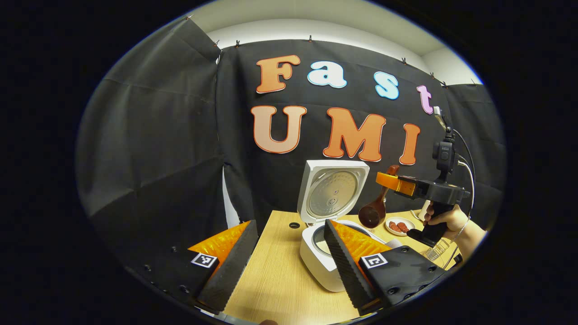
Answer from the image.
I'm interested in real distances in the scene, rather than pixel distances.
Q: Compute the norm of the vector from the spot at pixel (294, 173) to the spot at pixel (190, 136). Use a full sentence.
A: The direct distance between the spot at pixel (294, 173) and the spot at pixel (190, 136) works out to 0.626 meters.
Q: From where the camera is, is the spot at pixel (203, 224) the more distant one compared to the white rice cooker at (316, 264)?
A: yes
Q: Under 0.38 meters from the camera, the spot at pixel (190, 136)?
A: no
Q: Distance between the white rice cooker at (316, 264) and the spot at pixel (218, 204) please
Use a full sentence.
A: The straight-line distance between the white rice cooker at (316, 264) and the spot at pixel (218, 204) is 0.777 meters.
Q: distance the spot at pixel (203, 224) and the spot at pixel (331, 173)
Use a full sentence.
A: The actual distance between the spot at pixel (203, 224) and the spot at pixel (331, 173) is close to 0.758 meters.
